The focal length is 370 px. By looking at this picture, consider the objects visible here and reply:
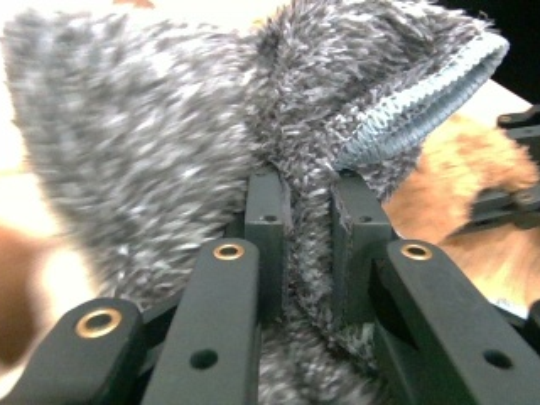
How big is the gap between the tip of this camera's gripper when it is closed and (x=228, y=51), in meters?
0.05

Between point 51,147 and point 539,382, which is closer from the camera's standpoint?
point 539,382

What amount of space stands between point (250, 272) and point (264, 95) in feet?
0.20

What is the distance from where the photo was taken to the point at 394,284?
0.234 feet

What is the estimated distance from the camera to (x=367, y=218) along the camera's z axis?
3.31 inches

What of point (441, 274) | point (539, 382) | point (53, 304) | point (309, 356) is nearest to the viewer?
point (539, 382)

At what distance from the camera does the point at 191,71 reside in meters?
0.11

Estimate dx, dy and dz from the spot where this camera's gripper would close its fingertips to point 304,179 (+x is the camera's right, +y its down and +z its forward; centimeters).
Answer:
(0.2, -0.2, -0.6)

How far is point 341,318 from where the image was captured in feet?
0.29

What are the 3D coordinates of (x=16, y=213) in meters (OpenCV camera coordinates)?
(-0.144, 0.006, 0.210)

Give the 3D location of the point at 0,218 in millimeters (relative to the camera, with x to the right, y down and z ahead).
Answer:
(-150, 9, 207)

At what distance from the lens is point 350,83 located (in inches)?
4.00

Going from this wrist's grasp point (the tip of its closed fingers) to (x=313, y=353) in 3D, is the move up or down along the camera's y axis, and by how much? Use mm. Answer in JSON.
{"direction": "down", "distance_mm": 43}

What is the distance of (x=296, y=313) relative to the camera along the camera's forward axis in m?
0.10

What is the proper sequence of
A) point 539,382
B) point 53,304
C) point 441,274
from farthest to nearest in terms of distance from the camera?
point 53,304
point 441,274
point 539,382

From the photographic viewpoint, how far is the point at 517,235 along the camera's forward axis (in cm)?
26.6

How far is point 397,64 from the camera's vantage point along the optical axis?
0.10 metres

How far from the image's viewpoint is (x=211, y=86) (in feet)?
0.35

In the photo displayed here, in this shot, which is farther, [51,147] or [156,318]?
[51,147]

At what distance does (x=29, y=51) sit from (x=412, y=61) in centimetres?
10.3

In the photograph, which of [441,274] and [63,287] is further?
[63,287]

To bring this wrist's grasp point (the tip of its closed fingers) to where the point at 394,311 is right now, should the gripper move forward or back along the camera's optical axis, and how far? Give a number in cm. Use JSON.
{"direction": "back", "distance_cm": 3.3}

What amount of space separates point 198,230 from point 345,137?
0.05 meters

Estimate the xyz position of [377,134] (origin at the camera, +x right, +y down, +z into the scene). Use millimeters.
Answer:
(30, -19, 101)

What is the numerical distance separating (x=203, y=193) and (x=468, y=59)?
8.1cm

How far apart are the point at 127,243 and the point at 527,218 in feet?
0.64

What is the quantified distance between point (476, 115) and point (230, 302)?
1.170 feet
